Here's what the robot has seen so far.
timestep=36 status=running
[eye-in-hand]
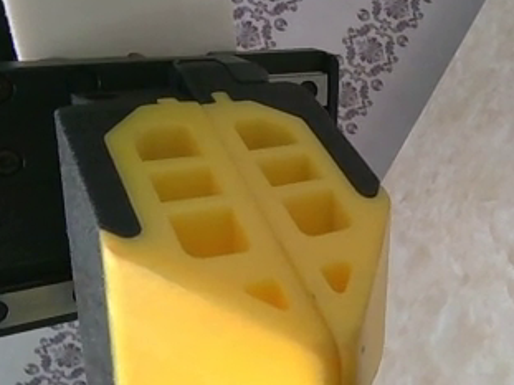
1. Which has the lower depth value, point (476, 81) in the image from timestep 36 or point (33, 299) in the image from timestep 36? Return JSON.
{"value": "point (33, 299) in the image from timestep 36"}
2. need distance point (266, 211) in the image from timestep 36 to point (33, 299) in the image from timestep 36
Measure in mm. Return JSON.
{"value_mm": 77}
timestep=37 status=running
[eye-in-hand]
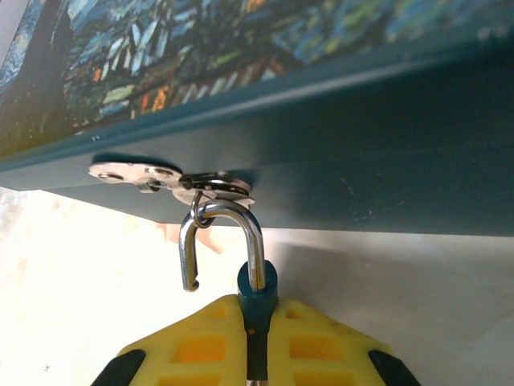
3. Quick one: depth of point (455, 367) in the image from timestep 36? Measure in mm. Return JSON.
{"value_mm": 451}
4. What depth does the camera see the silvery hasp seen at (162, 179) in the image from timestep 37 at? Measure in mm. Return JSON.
{"value_mm": 66}
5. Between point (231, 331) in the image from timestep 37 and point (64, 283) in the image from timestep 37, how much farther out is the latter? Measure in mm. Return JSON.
{"value_mm": 120}
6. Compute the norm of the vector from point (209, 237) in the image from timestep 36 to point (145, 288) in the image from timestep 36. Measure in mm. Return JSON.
{"value_mm": 15}
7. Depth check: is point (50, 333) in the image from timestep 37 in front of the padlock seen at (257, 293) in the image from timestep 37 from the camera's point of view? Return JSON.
{"value": false}
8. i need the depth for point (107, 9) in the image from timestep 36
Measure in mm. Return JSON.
{"value_mm": 146}
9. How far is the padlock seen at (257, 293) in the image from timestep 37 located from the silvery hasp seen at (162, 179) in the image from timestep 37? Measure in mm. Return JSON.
{"value_mm": 38}
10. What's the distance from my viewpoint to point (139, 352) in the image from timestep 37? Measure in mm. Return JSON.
{"value_mm": 64}
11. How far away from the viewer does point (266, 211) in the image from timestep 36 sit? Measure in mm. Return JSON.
{"value_mm": 109}
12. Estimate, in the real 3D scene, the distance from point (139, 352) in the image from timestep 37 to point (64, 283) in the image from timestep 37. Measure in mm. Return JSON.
{"value_mm": 160}
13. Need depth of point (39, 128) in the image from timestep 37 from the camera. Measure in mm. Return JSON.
{"value_mm": 71}
